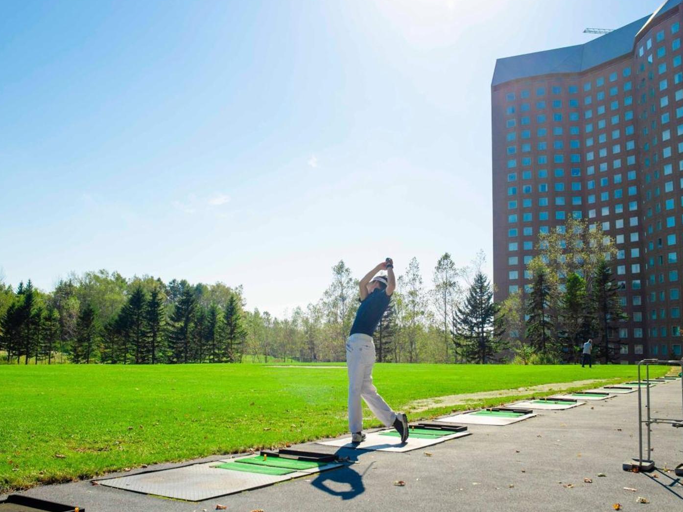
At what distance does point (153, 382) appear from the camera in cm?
2815

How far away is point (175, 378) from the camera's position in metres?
32.9

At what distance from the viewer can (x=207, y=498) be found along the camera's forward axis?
6.28m

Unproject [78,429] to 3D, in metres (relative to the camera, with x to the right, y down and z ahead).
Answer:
(-4.66, 3.07, 11.23)

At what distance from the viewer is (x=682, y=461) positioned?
850cm

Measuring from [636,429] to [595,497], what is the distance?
6.30m

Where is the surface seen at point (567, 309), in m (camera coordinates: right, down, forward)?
(28.59, 6.74, 77.52)

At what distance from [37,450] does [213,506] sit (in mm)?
4300

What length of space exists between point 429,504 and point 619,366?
162 ft

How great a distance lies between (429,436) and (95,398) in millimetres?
11507

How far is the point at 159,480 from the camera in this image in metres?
7.16

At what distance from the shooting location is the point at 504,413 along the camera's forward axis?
48.7 feet

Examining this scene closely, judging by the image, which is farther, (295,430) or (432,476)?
(295,430)

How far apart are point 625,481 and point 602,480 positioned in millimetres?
253

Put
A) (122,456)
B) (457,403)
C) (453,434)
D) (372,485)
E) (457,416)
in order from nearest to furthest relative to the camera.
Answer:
(372,485) < (122,456) < (453,434) < (457,416) < (457,403)

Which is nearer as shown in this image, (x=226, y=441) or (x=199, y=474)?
(x=199, y=474)

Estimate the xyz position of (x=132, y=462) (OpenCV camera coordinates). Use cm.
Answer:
(-268, 265, 813)

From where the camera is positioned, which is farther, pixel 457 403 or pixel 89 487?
pixel 457 403

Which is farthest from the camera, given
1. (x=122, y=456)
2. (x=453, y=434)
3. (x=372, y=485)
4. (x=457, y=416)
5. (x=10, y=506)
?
(x=457, y=416)

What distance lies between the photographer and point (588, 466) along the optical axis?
818 cm

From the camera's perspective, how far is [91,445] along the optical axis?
375 inches

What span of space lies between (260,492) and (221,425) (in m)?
5.73

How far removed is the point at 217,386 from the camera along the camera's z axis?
24702mm
